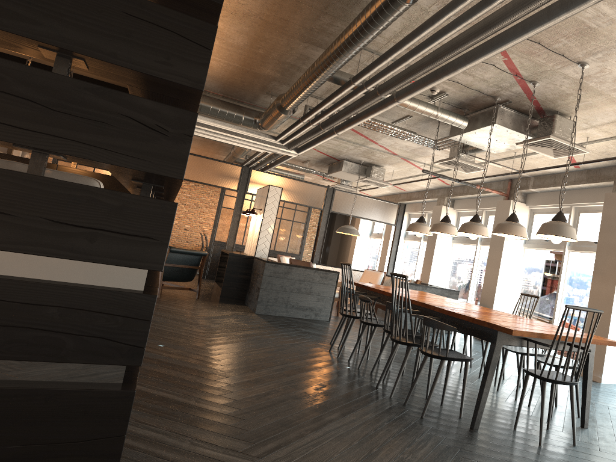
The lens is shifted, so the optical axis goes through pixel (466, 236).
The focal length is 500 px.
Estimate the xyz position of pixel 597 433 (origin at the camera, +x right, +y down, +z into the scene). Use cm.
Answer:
(111, 166, 420)

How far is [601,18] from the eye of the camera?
142 inches

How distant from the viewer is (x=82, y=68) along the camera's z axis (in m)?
2.09

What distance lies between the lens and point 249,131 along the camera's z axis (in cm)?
779

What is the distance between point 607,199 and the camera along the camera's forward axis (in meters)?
7.33

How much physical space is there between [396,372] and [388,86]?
9.43ft

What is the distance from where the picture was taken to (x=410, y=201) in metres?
13.7

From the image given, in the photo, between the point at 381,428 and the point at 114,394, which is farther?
the point at 381,428

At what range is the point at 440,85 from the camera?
5451mm

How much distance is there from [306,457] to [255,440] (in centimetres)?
34

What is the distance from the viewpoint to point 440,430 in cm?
355

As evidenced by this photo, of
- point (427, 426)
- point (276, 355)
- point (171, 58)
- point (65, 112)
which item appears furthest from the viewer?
point (276, 355)

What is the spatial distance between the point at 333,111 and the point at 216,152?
823cm

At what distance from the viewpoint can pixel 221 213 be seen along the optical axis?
12.1m

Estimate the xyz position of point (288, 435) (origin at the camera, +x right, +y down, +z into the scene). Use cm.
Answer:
(-105, 118, 296)

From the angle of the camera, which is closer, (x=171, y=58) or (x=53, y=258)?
(x=53, y=258)

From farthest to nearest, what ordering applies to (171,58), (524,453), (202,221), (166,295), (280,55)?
(202,221) > (166,295) > (280,55) > (524,453) > (171,58)

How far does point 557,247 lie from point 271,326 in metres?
4.81

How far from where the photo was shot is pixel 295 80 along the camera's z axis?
6114 millimetres

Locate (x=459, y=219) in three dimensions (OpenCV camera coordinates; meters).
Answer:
(-0.18, -0.40, 12.01)

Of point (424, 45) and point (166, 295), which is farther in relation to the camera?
point (166, 295)

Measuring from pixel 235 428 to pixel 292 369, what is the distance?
65.1 inches

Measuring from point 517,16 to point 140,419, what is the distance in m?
3.19
